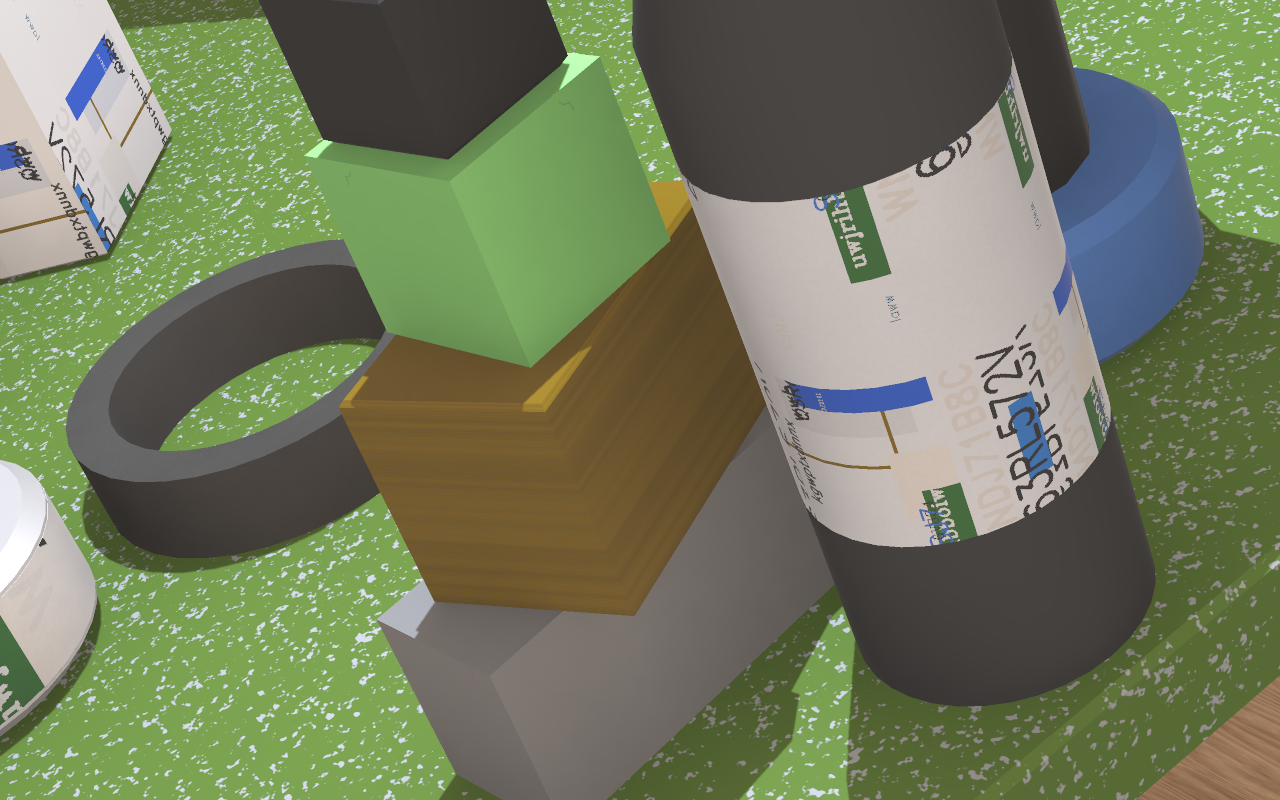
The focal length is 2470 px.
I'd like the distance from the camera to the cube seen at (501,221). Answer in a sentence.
The camera is 42.1 centimeters from the cube seen at (501,221).

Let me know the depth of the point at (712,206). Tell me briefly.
Close to 41.4 centimeters.

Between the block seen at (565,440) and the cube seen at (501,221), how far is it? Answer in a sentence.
My estimate is 3.9 centimeters.

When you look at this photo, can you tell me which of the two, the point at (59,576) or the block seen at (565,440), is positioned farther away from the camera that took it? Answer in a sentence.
The point at (59,576) is more distant.

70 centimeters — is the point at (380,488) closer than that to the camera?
Yes.

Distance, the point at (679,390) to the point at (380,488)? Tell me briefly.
Around 5.8 centimeters, point to point.

